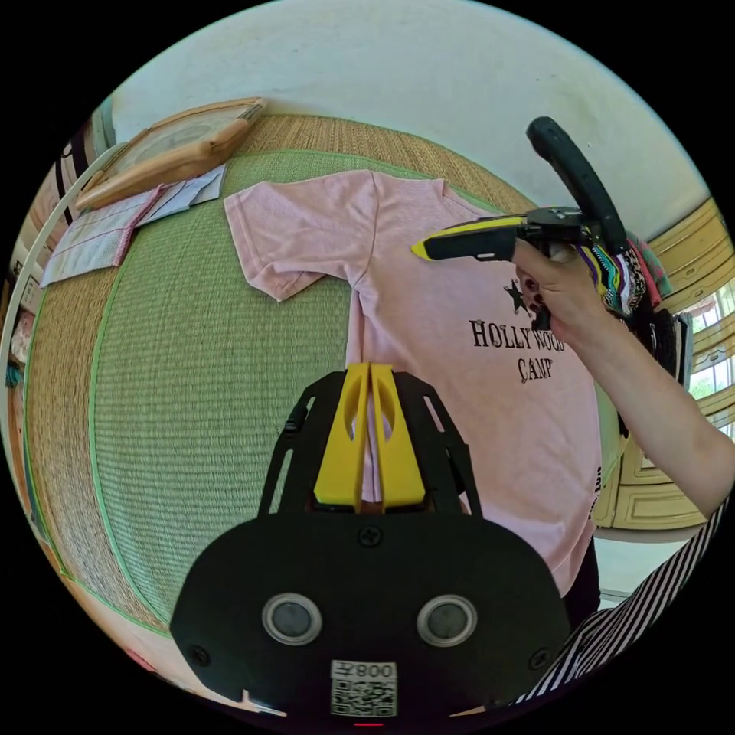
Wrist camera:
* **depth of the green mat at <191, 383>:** 0.18 metres
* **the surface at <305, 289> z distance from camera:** 0.24 metres
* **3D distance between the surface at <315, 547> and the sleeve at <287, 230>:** 0.32 metres
